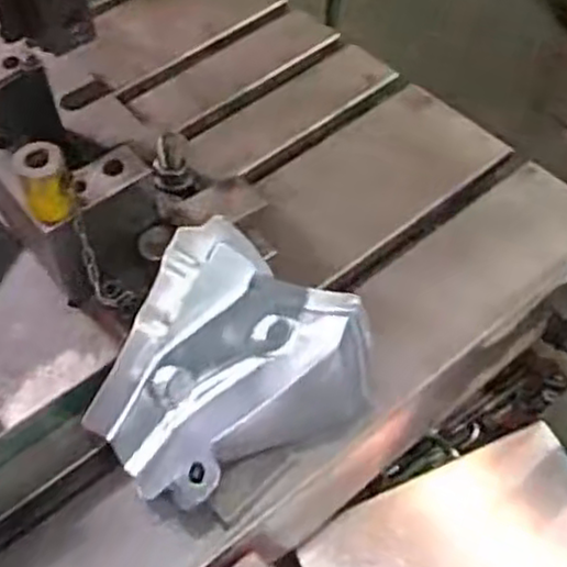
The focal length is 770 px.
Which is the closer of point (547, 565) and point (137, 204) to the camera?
point (137, 204)

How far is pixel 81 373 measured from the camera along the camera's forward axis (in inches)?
25.97

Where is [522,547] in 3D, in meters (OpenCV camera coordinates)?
(0.245, 0.273, 0.832)

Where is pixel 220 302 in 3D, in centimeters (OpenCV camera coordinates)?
(-5.1, 1.5, 61.8)

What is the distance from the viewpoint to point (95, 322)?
2.238ft

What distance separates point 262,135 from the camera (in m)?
0.880

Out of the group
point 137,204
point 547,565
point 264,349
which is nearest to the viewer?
point 264,349

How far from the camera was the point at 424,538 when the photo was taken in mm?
842

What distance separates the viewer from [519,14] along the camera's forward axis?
257.3cm

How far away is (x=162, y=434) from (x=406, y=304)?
0.915 ft

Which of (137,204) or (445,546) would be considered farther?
(445,546)

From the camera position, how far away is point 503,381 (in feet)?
3.239

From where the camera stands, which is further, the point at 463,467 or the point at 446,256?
the point at 463,467

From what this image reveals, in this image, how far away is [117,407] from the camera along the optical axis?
1.946 feet

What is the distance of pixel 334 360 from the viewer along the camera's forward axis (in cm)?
57.9

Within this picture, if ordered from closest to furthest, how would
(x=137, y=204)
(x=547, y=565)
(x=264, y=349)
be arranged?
(x=264, y=349) < (x=137, y=204) < (x=547, y=565)

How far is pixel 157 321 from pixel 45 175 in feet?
0.470

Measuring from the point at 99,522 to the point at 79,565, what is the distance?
1.39 inches

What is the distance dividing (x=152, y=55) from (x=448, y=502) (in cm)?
65.8

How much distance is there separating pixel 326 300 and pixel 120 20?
0.616 metres

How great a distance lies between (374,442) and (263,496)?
0.137m

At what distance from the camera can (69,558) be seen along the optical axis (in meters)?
0.606

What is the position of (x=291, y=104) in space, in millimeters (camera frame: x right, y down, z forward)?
(9, -210, 907)
